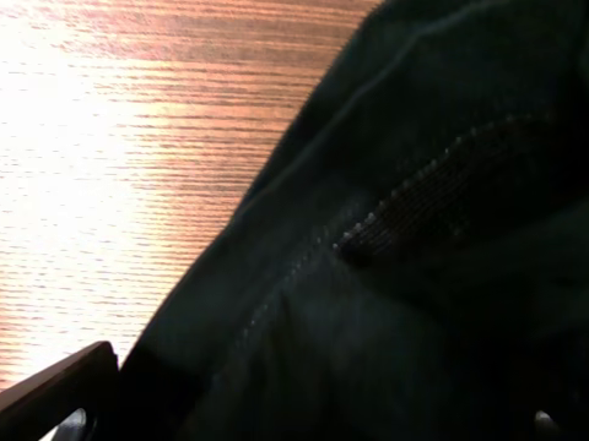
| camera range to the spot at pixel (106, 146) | 13.4 cm. |
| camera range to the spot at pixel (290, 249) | 13.6 cm. |
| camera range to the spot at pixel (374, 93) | 13.4 cm. |
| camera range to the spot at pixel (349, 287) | 13.2 cm. |
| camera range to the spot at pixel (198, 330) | 12.8 cm. |
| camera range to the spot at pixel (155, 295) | 14.1 cm. |
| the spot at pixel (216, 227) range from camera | 13.9 cm. |
